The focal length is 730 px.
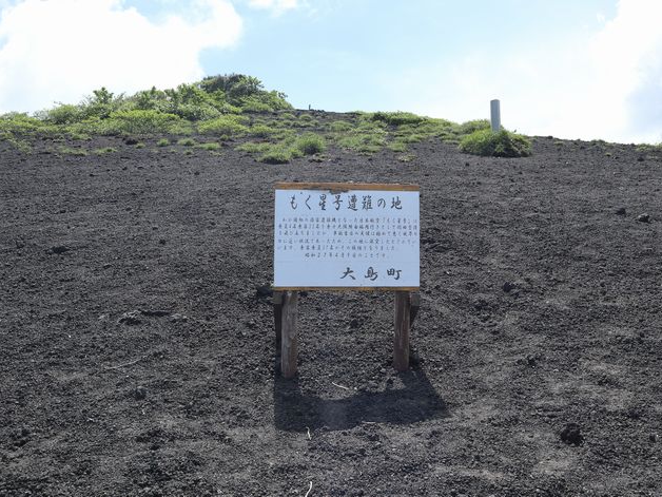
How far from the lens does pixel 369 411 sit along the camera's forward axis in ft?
17.8

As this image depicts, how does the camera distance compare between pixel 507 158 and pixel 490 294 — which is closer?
pixel 490 294

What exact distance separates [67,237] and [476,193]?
540cm

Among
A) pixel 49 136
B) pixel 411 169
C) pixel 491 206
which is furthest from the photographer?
pixel 49 136

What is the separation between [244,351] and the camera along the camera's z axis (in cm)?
626

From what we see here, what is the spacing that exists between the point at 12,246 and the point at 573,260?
6275mm

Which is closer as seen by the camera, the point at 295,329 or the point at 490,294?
the point at 295,329

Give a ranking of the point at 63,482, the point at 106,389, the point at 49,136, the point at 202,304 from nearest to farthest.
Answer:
the point at 63,482
the point at 106,389
the point at 202,304
the point at 49,136

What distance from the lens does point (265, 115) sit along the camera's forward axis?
20168 mm

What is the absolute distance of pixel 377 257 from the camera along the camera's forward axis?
5.99 meters

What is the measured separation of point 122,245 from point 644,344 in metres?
5.56

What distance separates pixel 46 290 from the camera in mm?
7339

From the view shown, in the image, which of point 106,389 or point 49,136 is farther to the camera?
point 49,136

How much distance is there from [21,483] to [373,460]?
2.17 metres

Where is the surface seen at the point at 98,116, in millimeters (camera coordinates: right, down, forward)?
(-5613, -3185, 17955)

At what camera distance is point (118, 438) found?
503cm

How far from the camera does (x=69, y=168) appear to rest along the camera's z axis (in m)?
11.9

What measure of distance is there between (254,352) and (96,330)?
1.47 metres

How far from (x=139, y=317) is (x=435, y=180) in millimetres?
5625

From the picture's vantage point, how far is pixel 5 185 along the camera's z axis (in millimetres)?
10786

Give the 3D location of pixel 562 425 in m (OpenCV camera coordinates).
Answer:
(1.63, 1.25, 5.12)

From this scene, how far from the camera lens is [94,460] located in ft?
15.7

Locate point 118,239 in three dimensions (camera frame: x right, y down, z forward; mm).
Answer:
(-2452, -110, 8574)
